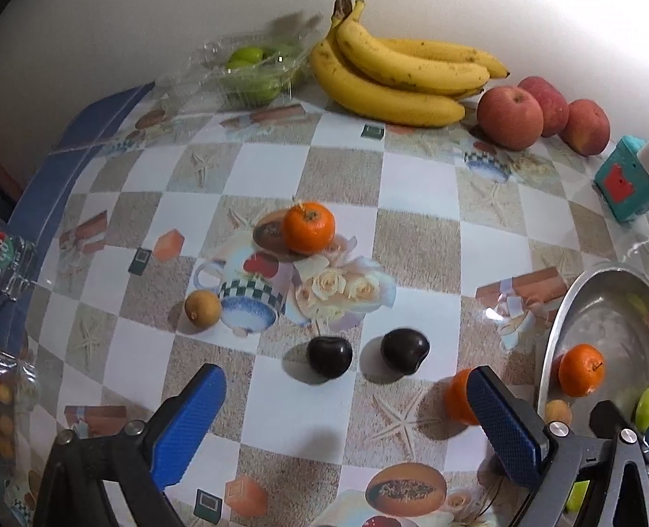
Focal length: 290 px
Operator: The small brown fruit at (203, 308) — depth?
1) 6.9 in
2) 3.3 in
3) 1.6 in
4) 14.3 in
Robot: 1)
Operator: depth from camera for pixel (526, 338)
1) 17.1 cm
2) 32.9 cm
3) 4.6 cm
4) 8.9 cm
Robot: 1)
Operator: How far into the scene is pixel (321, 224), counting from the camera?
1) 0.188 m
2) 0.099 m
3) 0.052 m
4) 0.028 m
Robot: 1)
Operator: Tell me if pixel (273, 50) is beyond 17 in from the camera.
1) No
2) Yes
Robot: 1)
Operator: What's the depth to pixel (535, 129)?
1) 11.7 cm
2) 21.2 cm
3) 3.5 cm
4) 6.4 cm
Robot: 2)
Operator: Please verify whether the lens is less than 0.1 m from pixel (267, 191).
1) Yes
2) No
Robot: 2)
